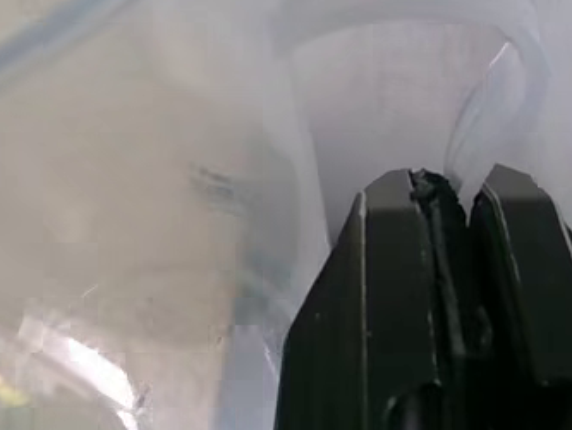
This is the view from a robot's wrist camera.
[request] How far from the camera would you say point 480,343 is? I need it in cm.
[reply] 6.1cm
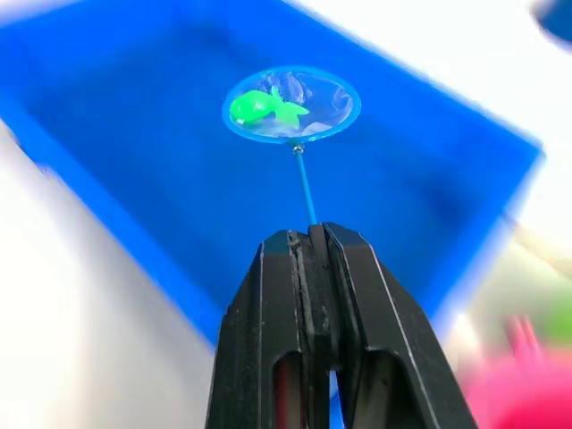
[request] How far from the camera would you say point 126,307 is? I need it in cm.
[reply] 20.7cm
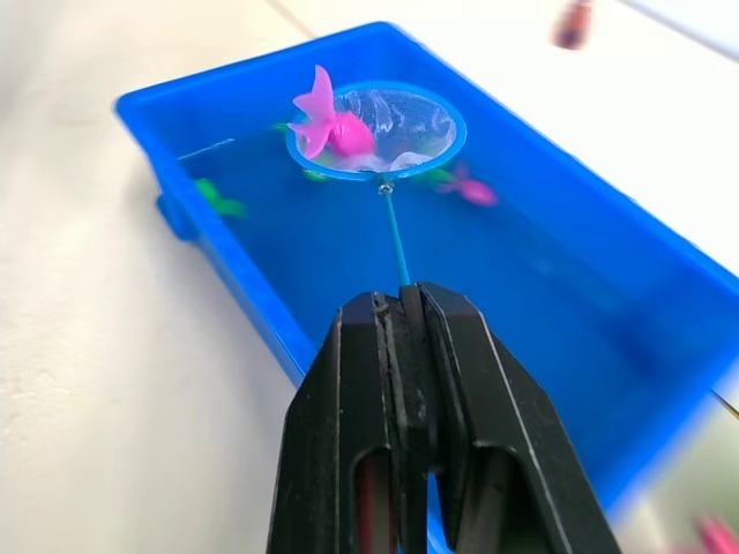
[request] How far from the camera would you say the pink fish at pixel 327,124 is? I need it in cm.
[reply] 20.3cm
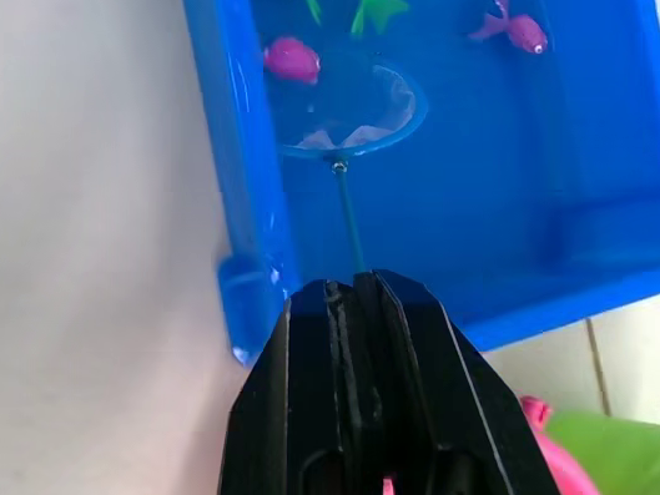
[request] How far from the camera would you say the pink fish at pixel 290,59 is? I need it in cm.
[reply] 19.8cm
